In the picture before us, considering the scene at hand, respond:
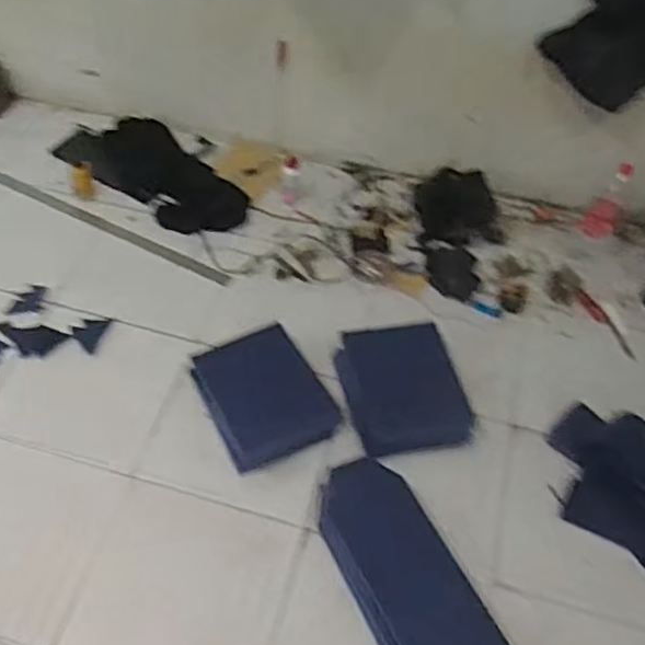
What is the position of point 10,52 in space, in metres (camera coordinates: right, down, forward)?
(-0.943, -0.807, 2.042)

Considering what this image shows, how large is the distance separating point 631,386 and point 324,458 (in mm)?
777

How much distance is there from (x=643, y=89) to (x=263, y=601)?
4.640 ft

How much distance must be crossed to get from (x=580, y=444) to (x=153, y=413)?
1005mm

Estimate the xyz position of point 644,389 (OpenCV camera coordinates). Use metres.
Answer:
(0.774, 0.169, 1.685)

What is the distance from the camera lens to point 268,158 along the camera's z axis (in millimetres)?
2010

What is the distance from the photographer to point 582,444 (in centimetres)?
159.8

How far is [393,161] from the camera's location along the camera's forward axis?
6.593 feet

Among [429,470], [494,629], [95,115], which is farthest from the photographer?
[95,115]

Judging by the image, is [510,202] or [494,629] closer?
[494,629]

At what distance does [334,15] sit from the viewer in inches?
70.10

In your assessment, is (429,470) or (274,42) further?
(274,42)

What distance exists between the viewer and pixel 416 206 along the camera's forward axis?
201.9cm

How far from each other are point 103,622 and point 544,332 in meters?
1.271

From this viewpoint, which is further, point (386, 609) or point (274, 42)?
point (274, 42)

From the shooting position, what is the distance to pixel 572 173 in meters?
1.827

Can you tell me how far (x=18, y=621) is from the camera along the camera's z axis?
122.3cm

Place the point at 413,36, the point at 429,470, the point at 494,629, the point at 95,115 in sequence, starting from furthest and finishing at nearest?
the point at 95,115 > the point at 413,36 > the point at 429,470 > the point at 494,629

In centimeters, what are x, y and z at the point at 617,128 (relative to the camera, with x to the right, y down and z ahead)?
(69.8, -45.4, 172.5)

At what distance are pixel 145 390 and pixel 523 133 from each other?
1169 millimetres

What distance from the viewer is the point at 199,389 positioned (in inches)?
60.19

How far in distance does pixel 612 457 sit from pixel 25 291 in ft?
4.820

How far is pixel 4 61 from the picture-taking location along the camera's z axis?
207.3 cm
